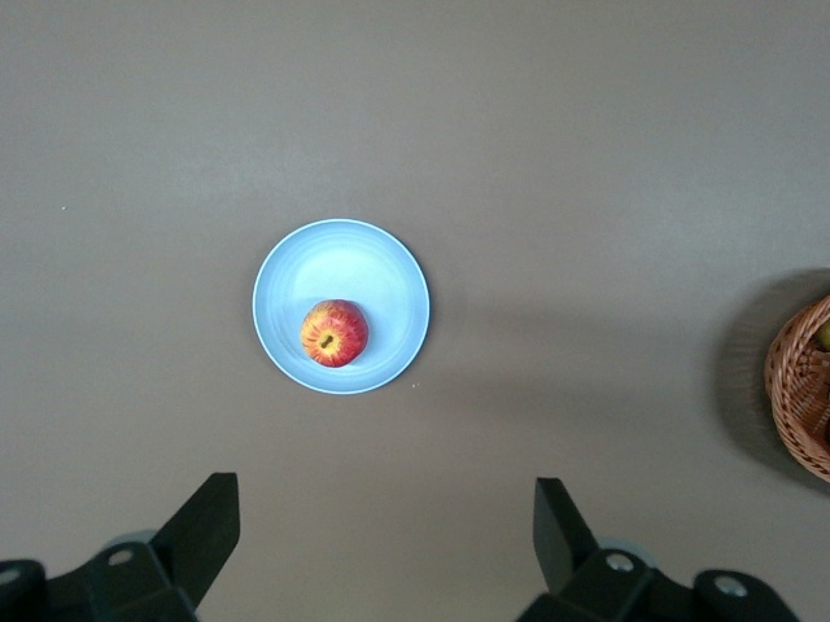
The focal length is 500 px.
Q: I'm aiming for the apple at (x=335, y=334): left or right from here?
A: left
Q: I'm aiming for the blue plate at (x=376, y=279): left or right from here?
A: left
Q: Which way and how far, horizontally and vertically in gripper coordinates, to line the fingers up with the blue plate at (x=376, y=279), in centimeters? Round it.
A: You'd move 4 centimeters left and 7 centimeters up.
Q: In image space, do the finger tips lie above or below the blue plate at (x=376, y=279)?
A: In the picture, the finger tips are below the blue plate at (x=376, y=279).
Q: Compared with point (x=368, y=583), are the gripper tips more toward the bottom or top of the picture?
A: The gripper tips are closer to the top edge than point (x=368, y=583).
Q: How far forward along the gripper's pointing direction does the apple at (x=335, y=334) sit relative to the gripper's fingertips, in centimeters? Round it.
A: Around 37 centimeters to go.
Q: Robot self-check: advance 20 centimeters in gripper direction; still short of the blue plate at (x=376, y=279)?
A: Yes.
